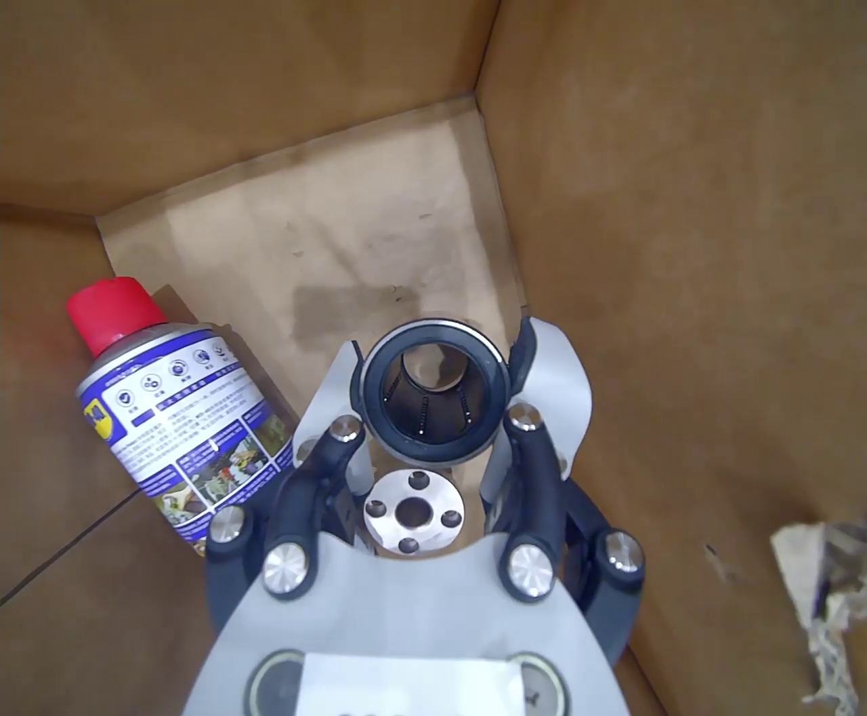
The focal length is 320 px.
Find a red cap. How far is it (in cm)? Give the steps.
Position in the image: (106, 312)
Edges: (77, 328), (148, 294)
Span in the image = sqrt((148 - 77)**2 + (328 - 294)**2) = 79 px
Physical span ~ 3.2 cm
Depth = focal length * physical span / span in the image = 320 * 3.2 / 79 = 13.0 cm
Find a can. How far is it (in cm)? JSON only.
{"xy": [166, 394], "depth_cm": 12.5}
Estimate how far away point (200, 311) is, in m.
0.177
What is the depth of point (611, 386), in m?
0.121
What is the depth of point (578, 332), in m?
0.134
